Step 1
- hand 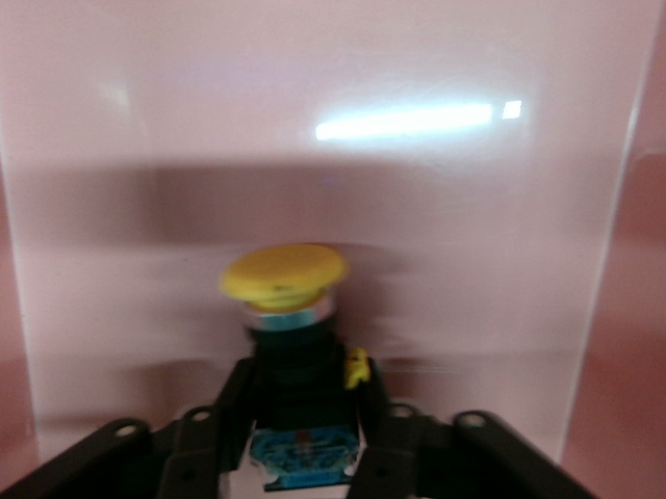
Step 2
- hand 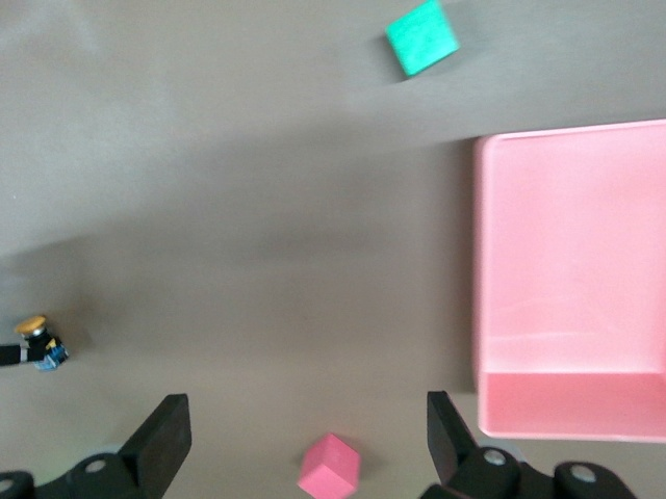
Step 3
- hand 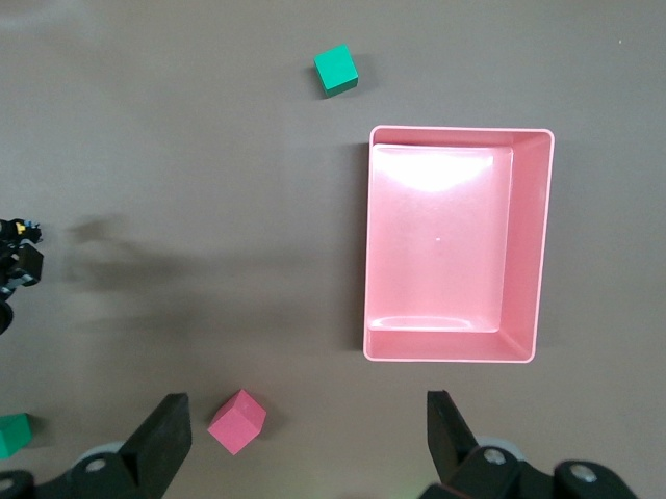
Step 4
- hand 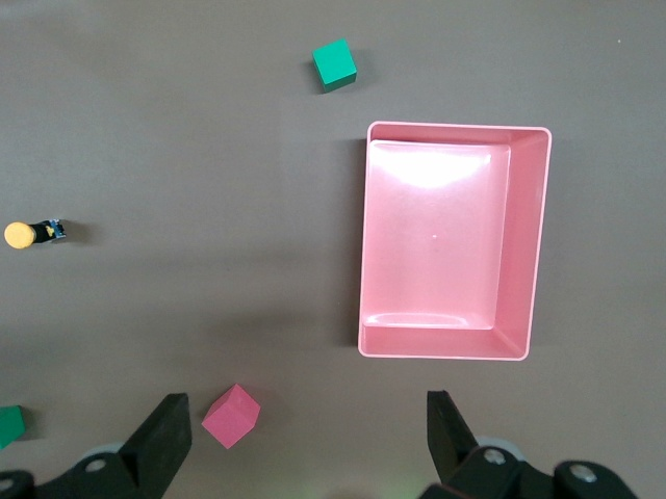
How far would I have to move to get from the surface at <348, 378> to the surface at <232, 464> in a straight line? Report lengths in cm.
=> 26.3
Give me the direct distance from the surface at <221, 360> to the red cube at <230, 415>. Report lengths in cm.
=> 9.4
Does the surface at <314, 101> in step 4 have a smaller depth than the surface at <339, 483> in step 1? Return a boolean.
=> false
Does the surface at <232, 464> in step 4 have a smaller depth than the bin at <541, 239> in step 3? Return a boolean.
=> false
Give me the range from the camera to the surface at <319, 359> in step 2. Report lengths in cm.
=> 56.6
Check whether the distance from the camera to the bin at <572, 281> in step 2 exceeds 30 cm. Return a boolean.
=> true
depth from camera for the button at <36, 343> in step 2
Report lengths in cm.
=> 57.7
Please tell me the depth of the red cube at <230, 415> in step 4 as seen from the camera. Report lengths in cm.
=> 62.4
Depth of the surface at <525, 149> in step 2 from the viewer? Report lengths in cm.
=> 42.7
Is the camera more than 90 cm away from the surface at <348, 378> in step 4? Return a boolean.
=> false
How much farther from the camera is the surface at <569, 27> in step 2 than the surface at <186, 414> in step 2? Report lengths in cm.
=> 23.9
